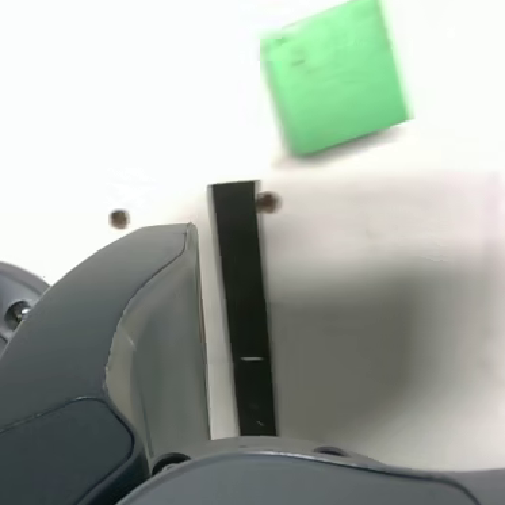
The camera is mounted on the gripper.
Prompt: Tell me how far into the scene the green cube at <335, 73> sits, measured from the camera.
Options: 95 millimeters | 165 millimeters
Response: 165 millimeters

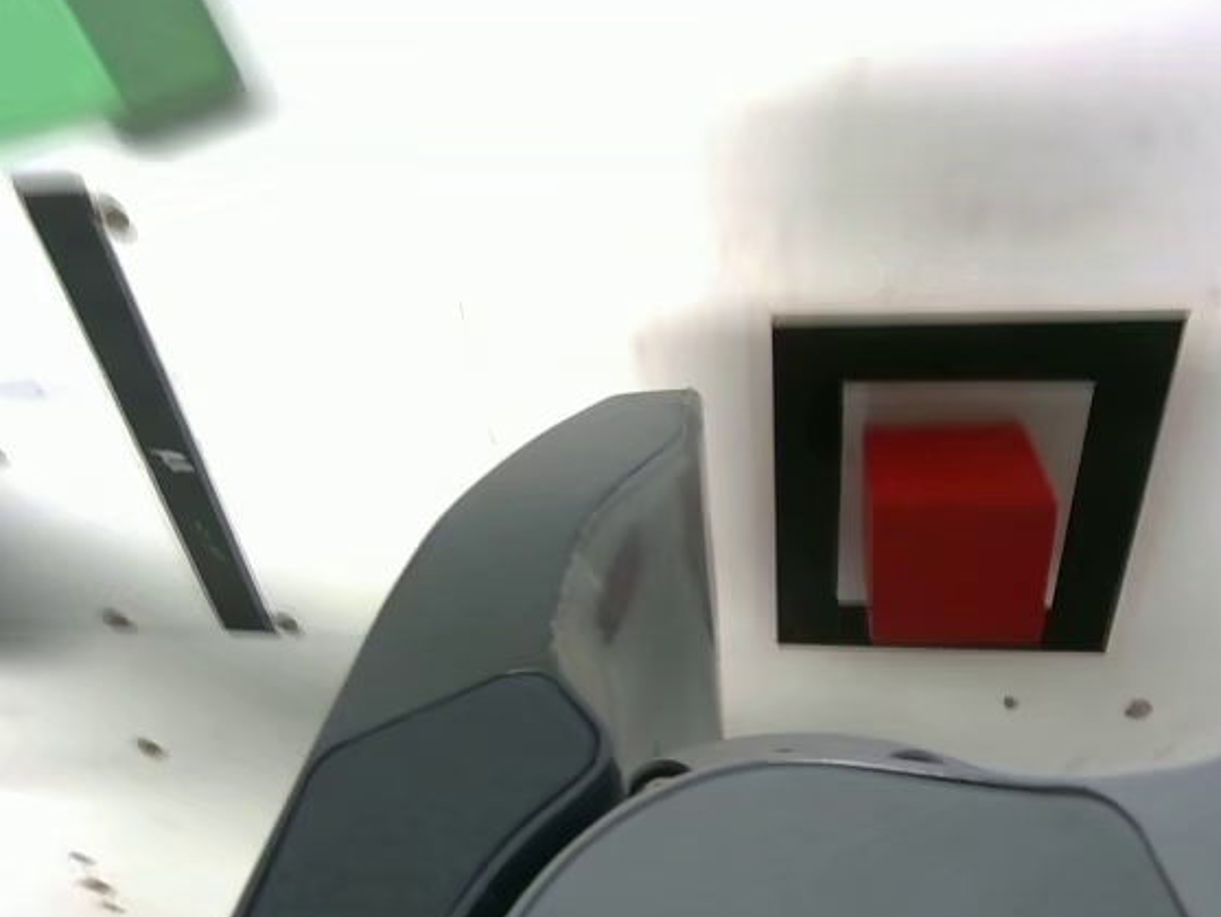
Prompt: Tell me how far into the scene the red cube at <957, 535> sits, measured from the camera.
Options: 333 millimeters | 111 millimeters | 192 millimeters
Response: 192 millimeters

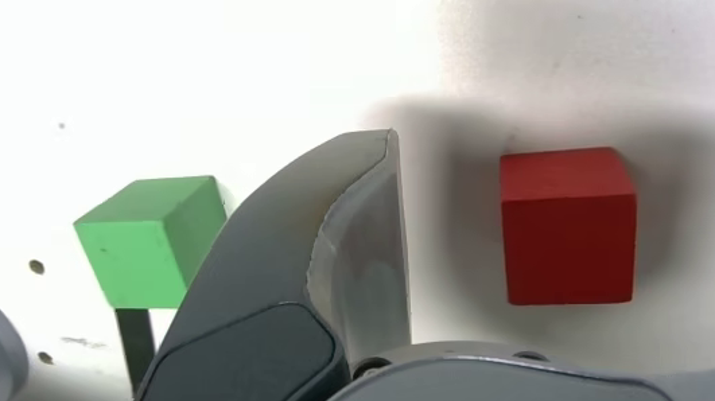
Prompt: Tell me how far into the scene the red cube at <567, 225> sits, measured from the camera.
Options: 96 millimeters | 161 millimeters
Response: 161 millimeters

